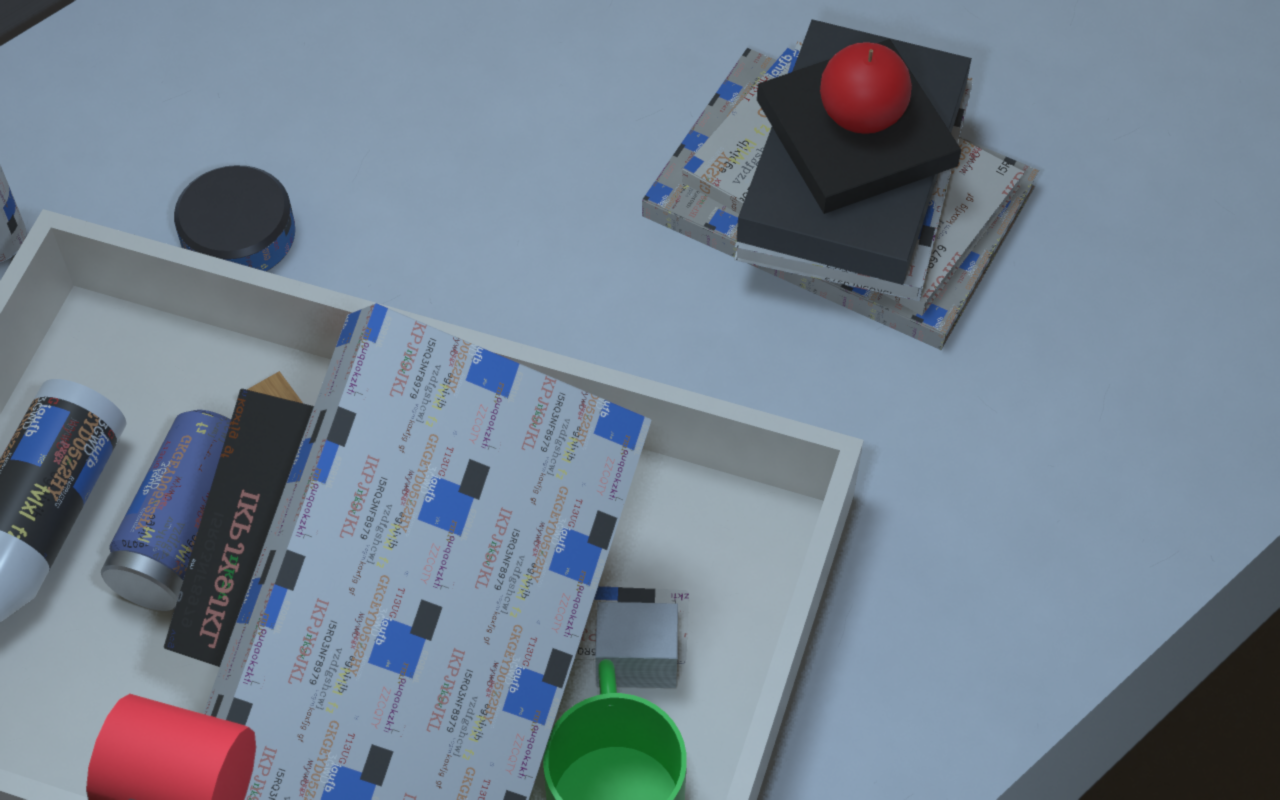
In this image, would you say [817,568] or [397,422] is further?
[817,568]

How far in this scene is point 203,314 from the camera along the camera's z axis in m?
1.543

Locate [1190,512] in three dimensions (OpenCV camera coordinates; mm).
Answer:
(378, 77, 1477)

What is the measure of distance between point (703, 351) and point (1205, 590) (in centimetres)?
38.5

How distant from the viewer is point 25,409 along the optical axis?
1.515 meters

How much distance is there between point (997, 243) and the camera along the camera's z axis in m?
1.571

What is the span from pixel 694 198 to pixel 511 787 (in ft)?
1.711

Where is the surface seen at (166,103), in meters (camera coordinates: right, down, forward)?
(-0.367, -0.230, 1.664)

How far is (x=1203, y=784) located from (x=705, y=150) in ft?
2.253

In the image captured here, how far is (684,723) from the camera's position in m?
1.391

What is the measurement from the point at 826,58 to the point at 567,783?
57.0 centimetres

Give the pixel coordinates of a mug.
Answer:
(614, 749)

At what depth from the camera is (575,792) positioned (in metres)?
1.362

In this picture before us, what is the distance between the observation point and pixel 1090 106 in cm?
166.4

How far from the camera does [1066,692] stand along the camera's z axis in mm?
1406

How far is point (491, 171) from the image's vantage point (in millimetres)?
1630

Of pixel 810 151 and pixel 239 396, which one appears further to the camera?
pixel 810 151

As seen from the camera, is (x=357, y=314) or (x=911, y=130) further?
(x=911, y=130)

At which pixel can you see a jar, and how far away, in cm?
(166, 513), 140.4 cm
